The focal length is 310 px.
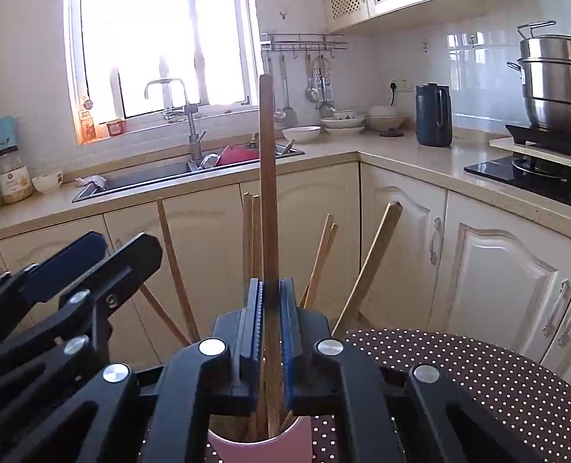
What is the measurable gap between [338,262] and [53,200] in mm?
1070

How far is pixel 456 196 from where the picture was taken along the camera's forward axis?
67.1 cm

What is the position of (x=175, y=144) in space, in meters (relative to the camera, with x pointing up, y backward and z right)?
(0.391, -1.304, -0.494)

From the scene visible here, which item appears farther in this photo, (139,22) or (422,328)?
(139,22)

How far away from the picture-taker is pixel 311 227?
105.5cm

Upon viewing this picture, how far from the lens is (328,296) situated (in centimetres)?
121.1

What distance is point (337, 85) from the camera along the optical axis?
1475 millimetres

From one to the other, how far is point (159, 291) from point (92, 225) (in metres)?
0.299

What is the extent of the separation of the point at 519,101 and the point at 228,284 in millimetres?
1277

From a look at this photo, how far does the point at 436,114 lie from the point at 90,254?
3.615ft

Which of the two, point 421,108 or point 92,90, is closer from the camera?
point 421,108

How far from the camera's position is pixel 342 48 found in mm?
1406

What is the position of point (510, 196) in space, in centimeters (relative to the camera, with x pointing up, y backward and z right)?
(6.3, -51.5, 46.7)

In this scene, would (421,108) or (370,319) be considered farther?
(370,319)

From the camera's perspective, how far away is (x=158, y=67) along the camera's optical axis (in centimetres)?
123.8

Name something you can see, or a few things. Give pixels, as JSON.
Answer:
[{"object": "L-shaped counter", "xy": [410, 154]}]

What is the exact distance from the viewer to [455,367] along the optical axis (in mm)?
297

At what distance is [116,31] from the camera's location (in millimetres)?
1086
